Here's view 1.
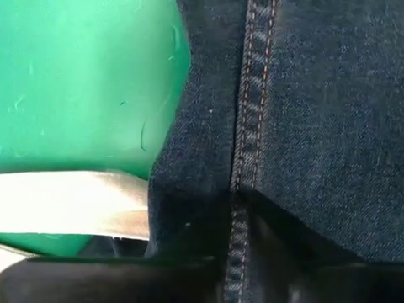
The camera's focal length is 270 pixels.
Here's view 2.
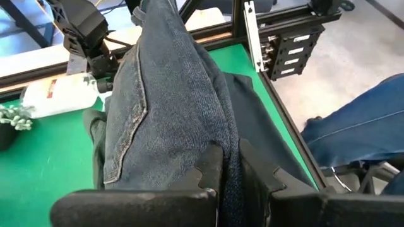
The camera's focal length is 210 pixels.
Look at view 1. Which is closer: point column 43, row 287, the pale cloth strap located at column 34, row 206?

Point column 43, row 287

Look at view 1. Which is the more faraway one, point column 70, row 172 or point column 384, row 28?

Point column 70, row 172

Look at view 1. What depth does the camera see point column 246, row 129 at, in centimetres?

About 11.4 centimeters

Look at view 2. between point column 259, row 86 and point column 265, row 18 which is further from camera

Point column 265, row 18

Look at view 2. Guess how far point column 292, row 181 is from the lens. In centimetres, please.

About 6.4 centimeters

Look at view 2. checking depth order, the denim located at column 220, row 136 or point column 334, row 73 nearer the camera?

The denim located at column 220, row 136

